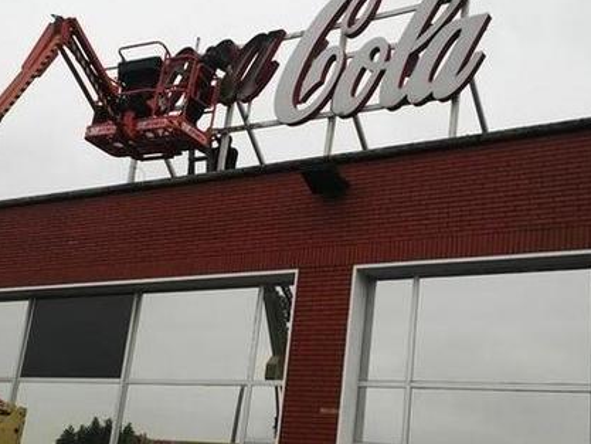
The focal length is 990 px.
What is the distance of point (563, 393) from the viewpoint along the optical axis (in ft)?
31.4

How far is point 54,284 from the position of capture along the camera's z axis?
13.5 m

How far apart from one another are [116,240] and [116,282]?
67cm

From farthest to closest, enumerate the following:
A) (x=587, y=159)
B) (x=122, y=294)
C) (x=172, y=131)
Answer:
(x=172, y=131)
(x=122, y=294)
(x=587, y=159)

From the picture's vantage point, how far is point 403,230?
10919 millimetres

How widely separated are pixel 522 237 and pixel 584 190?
765mm

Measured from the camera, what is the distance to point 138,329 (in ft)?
41.5

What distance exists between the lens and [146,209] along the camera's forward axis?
13133 millimetres

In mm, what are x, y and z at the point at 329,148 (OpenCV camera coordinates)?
(464, -1011, 13566)

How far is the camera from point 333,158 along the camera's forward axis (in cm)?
1184

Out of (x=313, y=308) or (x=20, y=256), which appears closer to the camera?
(x=313, y=308)

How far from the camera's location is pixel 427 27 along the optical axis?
45.2 feet

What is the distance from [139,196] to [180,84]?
3671 mm

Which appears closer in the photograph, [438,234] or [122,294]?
[438,234]

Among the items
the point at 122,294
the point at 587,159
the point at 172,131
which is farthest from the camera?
the point at 172,131

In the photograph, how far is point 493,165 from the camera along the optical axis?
35.2ft

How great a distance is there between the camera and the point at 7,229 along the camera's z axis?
1447cm

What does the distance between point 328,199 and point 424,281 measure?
1.58m

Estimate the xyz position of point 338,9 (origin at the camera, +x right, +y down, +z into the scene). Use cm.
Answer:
(64, -320, 1489)

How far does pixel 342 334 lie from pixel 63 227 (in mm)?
5031

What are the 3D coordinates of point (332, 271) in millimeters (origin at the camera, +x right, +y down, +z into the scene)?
(412, 558, 11141)

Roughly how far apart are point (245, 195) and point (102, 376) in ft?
9.87
